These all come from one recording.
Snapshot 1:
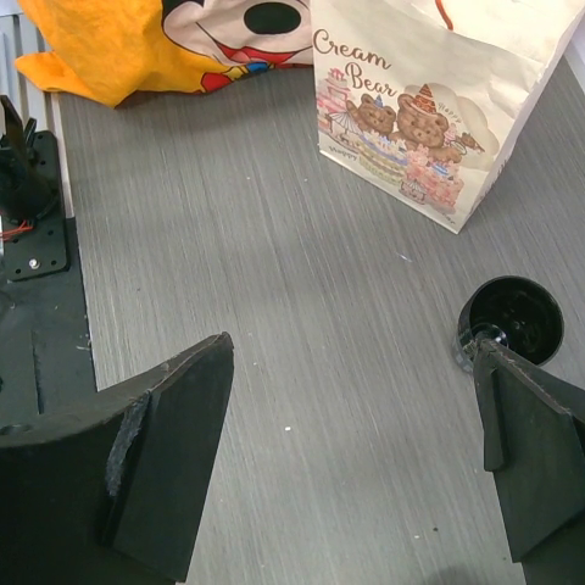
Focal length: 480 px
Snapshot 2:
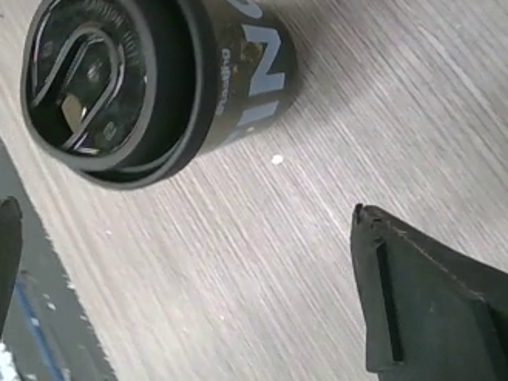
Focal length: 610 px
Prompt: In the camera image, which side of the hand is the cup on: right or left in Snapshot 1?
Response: right

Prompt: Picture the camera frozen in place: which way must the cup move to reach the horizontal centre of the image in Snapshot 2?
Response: right

